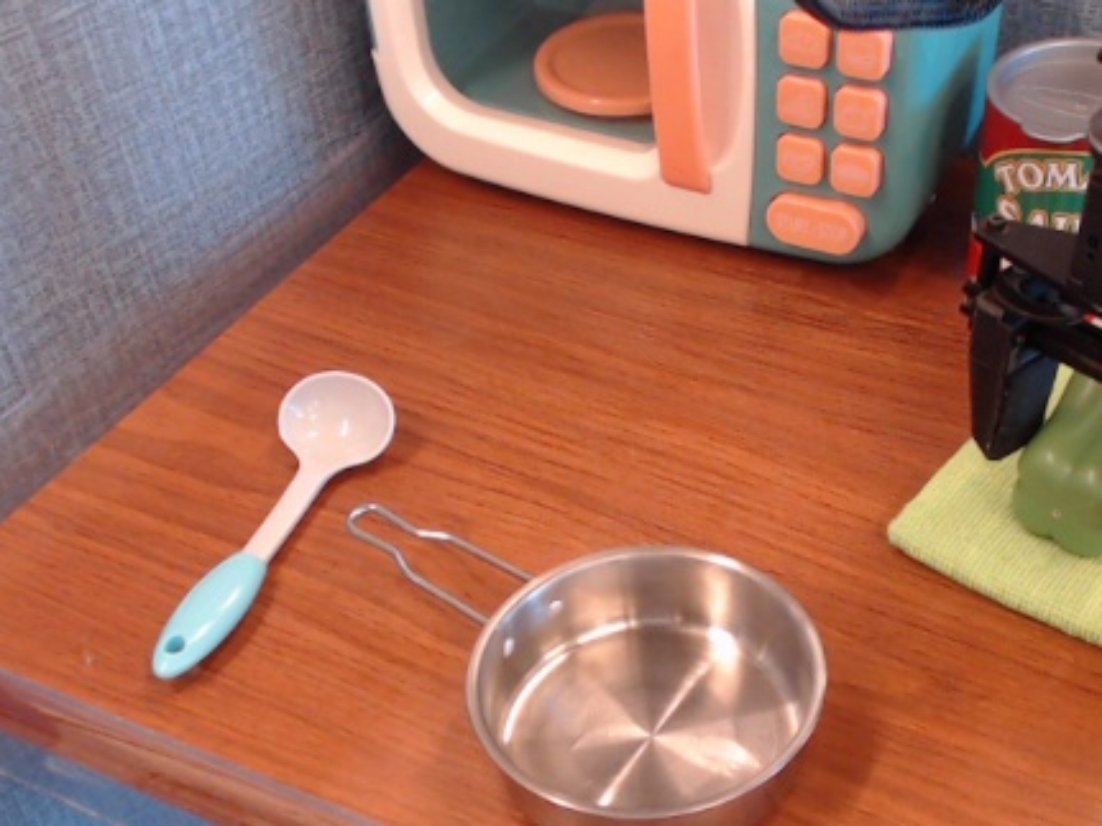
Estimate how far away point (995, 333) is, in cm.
44.3
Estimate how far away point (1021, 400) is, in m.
0.463
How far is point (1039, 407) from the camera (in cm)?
47.5
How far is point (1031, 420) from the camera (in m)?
0.475
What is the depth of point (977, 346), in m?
0.451
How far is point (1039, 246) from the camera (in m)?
0.435
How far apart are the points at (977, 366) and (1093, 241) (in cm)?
5.8
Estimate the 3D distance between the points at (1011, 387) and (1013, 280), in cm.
3.1
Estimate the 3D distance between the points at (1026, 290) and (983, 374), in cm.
2.8
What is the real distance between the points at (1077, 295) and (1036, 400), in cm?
5.6
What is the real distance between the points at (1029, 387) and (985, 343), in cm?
2.4
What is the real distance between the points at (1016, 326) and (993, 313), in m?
0.008
